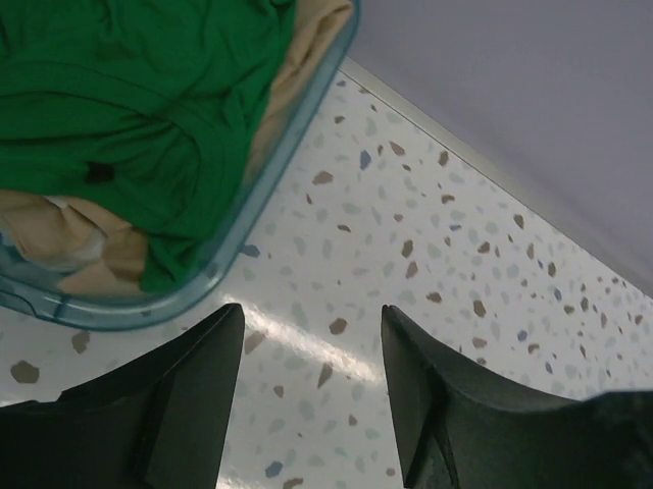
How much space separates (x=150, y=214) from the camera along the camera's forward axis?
0.938 feet

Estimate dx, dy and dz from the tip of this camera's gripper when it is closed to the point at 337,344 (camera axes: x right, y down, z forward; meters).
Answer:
(0.012, 0.067, 0.228)

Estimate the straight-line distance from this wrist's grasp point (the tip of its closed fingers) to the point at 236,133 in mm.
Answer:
196

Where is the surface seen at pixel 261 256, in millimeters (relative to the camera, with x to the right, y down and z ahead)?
(-64, 8, 360)

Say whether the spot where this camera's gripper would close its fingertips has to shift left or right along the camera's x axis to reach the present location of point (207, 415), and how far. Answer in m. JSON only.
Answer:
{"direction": "left", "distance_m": 0.025}

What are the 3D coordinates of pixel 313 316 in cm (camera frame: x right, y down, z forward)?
(-1.8, 6.4, 37.1)

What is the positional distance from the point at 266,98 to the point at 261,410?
0.261m

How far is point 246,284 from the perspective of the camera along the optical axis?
351 millimetres

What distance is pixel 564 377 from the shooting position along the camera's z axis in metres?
0.482

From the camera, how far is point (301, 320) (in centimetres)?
36.6

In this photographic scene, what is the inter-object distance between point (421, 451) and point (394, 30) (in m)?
0.390

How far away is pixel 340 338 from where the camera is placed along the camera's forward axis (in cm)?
37.7

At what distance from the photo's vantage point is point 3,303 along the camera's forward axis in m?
0.225

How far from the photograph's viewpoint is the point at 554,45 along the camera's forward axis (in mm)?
327

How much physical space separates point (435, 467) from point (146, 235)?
10.56 inches

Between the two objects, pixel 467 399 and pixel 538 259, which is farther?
pixel 538 259

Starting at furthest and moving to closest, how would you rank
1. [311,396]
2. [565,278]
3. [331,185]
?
[565,278]
[331,185]
[311,396]

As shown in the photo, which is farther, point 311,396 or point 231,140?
point 311,396

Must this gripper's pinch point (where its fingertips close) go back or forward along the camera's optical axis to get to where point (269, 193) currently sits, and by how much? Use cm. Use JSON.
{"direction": "forward", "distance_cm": 13.6}

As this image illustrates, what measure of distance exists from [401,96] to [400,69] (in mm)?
32

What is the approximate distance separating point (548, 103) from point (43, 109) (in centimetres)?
41.6

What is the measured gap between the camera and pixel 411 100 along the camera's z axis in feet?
1.459

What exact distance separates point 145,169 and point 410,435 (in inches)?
10.15

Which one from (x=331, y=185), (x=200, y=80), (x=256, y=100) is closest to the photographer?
(x=200, y=80)

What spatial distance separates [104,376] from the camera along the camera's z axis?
83 millimetres

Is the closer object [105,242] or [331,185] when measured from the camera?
[105,242]

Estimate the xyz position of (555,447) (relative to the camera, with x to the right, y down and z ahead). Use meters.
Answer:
(0.025, 0.022, 0.043)
